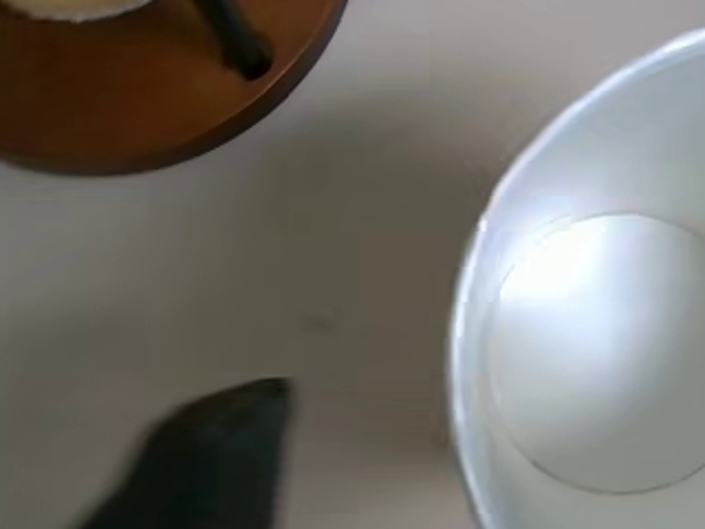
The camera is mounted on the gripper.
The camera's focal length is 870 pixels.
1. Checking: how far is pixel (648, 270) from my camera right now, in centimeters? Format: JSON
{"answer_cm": 16.3}
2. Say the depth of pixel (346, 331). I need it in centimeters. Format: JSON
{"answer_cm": 17.0}
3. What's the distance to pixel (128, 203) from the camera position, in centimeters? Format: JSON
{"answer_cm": 18.1}
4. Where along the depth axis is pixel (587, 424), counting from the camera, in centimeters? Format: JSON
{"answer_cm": 16.0}
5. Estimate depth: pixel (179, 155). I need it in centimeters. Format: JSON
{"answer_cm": 17.6}
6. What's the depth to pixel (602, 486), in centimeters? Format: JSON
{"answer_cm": 15.7}
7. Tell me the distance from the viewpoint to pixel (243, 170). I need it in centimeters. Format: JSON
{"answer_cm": 18.0}
